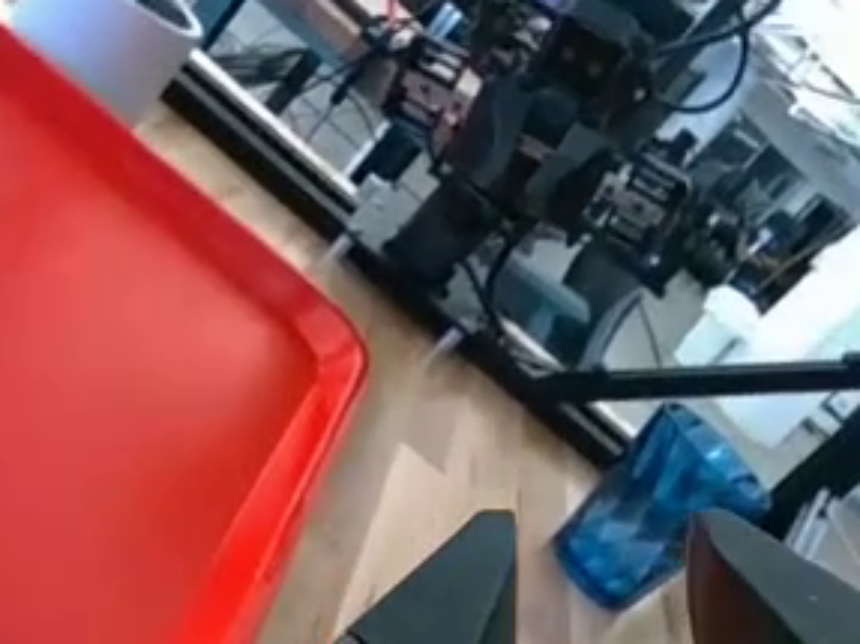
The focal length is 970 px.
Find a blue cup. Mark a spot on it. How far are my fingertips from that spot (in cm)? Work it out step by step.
Where the fingertips would meet: pixel (615, 559), depth ≈ 11.0 cm
Blue cup: pixel (681, 474), depth ≈ 57.4 cm
Ahead = object depth - fingertip depth = 57.4 - 11.0 = 46.4 cm
Right of the fingertips ≈ 8.2 cm
Down from the fingertips ≈ 3.1 cm
Straight-line distance = sqrt(ahead^2 + right^2 + down^2) = sqrt(46.4^2 + 8.2^2 + 3.1^2) = 47.2 cm
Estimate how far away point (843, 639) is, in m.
0.075
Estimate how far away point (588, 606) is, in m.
0.582
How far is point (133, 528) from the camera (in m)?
0.342
